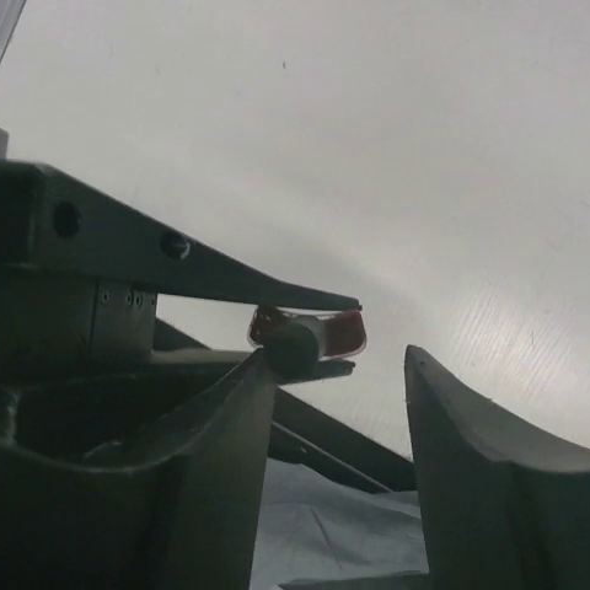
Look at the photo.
Is the grey cloth at pixel x=323, y=531 less than 5 inches from where the fingers end? True or false?
False.

